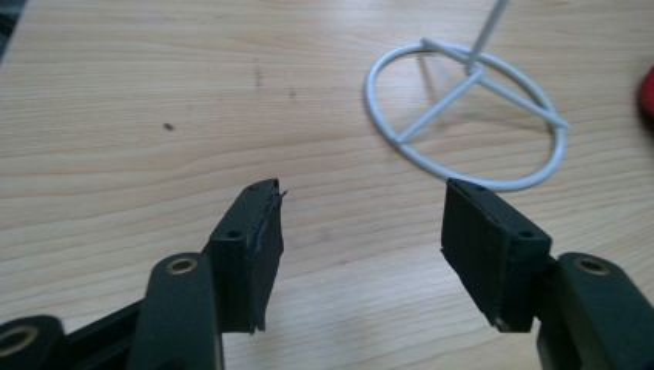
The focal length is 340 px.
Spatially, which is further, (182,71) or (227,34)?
(227,34)

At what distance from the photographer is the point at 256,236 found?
0.077m

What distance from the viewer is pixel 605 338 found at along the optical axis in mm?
49

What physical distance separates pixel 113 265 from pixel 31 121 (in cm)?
10.5

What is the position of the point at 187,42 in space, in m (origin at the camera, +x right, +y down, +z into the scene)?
(-0.098, -0.100, 0.234)

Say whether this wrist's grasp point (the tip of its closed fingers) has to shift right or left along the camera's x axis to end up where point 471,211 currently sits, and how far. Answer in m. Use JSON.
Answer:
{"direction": "right", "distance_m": 0.027}

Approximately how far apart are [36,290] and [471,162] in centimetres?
22.4

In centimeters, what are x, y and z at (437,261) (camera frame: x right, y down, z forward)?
(5.4, 3.7, 16.4)

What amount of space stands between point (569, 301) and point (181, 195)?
0.522 ft

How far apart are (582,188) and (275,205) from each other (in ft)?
0.665

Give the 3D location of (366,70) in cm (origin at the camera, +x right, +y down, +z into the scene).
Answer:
(2.8, -8.3, 24.1)

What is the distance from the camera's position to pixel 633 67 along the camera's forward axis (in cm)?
29.2

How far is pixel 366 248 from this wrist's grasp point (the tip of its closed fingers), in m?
0.059

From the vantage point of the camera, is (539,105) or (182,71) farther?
(539,105)

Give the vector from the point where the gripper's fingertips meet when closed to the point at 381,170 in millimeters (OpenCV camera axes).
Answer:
(21, -10, 80)

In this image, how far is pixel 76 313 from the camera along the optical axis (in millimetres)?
132

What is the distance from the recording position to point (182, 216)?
0.160m

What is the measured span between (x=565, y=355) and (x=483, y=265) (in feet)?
0.077

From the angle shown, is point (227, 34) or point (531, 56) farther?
point (531, 56)

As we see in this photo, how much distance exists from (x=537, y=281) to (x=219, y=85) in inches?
7.92

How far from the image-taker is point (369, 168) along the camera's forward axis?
7.52 inches

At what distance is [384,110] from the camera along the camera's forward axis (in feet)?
0.723

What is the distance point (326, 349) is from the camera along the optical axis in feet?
0.444

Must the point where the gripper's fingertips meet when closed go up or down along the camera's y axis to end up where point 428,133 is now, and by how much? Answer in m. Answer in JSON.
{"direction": "up", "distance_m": 0.035}

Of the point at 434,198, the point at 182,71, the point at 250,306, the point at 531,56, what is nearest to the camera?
the point at 250,306

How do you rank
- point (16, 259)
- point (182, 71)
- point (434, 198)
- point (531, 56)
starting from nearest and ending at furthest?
point (16, 259)
point (434, 198)
point (182, 71)
point (531, 56)

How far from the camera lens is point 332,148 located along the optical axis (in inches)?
7.71
